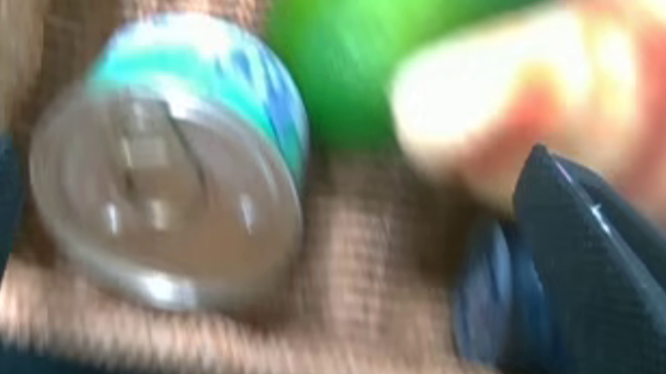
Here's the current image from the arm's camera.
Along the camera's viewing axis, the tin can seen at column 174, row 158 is 14.5 centimeters out.
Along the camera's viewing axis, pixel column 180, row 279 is 15.2 centimeters out.
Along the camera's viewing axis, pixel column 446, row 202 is 22.8 centimeters out.
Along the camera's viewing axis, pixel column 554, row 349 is 17.9 centimeters out.
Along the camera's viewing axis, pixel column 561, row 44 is 15.3 centimeters out.
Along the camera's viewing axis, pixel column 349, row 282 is 22.1 centimeters out.
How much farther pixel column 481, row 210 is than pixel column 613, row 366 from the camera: 12.3 centimeters.
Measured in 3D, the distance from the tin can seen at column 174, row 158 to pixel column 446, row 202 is 10.7 centimeters.
